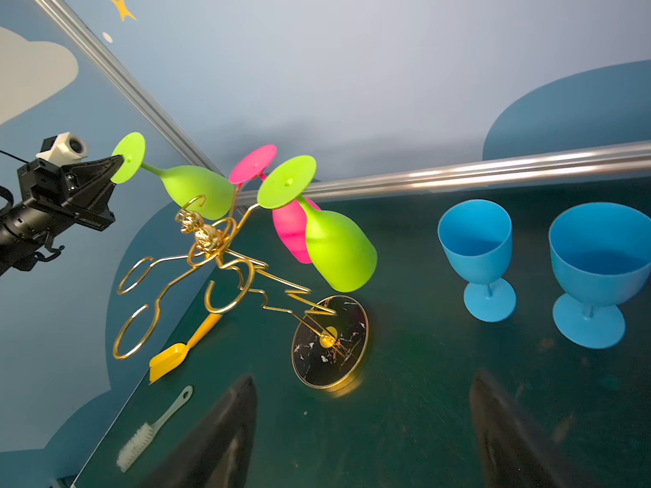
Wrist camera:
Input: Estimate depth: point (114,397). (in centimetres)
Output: Approximately 80 centimetres.
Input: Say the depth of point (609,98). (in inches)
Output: Approximately 14 inches.
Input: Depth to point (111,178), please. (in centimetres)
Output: Maybe 43 centimetres.
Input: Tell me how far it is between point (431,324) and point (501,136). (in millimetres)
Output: The distance is about 335 millimetres.
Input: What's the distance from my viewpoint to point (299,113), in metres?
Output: Depth: 0.61 metres.
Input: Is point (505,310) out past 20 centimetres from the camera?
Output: yes
